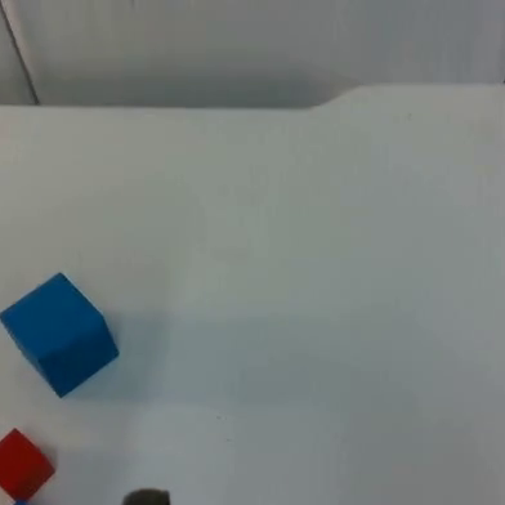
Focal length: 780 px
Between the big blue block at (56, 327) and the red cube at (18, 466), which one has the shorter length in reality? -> red cube
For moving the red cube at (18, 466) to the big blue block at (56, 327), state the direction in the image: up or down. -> up
